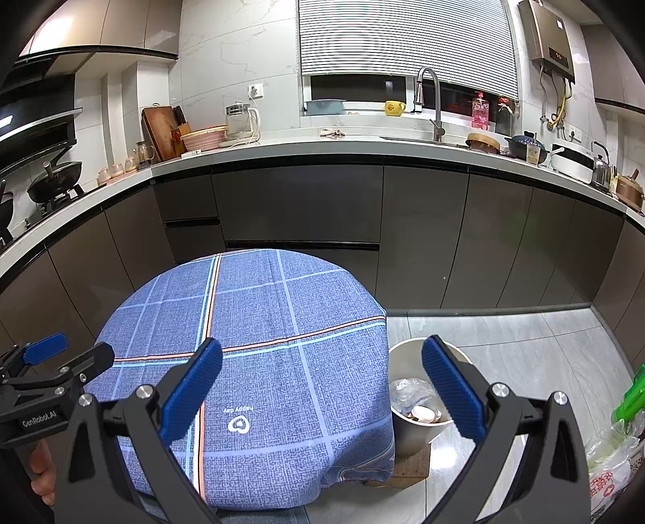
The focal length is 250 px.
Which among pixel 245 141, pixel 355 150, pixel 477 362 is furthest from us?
pixel 245 141

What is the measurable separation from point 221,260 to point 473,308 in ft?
3.83

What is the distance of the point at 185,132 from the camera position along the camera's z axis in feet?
3.88

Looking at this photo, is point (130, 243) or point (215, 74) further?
point (215, 74)

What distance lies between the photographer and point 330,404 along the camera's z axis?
0.872ft

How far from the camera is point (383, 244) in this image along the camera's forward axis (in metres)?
0.98

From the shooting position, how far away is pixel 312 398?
275mm

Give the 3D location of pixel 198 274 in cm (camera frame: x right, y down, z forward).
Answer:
(-29.3, 1.5, 52.6)

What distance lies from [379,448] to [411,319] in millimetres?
947

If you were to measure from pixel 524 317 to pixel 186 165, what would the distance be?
1.88m

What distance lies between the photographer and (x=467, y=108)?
3.805 feet

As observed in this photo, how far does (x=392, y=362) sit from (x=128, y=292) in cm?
106.1

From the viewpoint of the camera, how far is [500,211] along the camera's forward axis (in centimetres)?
81.2

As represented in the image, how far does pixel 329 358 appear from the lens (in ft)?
1.08

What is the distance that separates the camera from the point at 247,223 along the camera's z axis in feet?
3.28

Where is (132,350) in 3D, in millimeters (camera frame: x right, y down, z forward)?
(-337, 146, 322)

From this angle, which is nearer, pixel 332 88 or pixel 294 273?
pixel 294 273

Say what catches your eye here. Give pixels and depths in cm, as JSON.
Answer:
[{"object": "blue plaid cloth", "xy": [258, 347], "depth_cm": 35.0}, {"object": "pale counter", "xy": [282, 149], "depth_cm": 81.4}]
